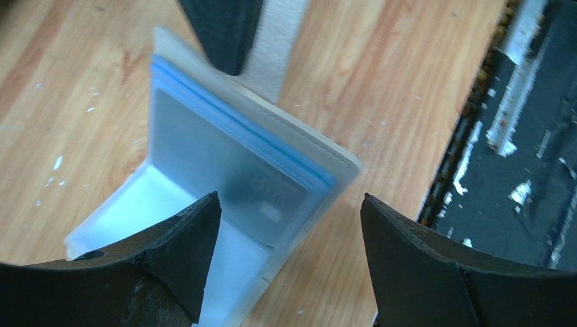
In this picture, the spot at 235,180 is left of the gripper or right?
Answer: Left
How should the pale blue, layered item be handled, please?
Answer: Gently, without creasing or bending it.
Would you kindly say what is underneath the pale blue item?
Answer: A wooden surface.
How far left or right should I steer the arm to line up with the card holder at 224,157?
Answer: Left by 0.030 meters
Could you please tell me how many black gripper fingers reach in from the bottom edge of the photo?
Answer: There are two black gripper fingers at the bottom edge.
